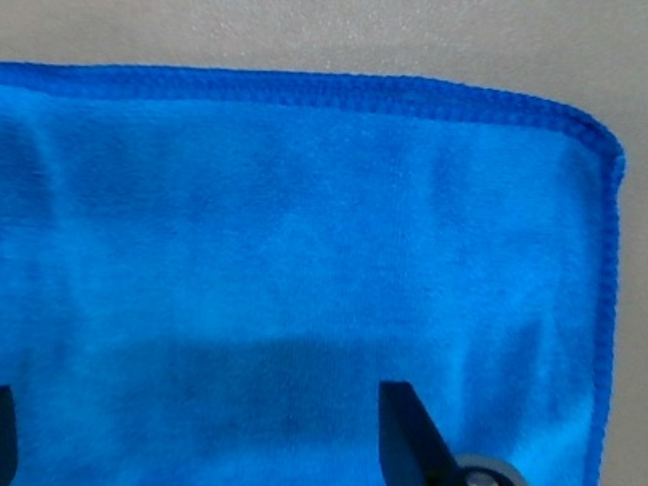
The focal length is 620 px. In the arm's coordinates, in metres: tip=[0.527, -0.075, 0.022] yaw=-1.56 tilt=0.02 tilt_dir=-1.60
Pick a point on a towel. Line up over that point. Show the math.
Towel: at (193, 259)
Going straight down, the gripper lands at: (200, 364)
Error right in the picture ≈ -0.002 m
Error up in the picture ≈ 0.031 m
Picture right, in the arm's axes = (cos(yaw), sin(yaw)) = (cos(-1.56), sin(-1.56)) = (0.011, -1.000)
Picture up, in the arm's axes = (-sin(yaw), cos(yaw)) = (1.000, 0.011)
Move = error right * picture right + error up * picture up = -0.002 * (0.011, -1.000) + 0.031 * (1.000, 0.011) = (0.031, 0.002) m
Target = tip + move = (0.527, -0.075) + (0.031, 0.002) = (0.558, -0.073) m
Distance to move = sqrt(0.031^2 + 0.002^2) = 0.031 m
Lined up before moving (within 0.02 m)? 0.031 >= 0.02, so no
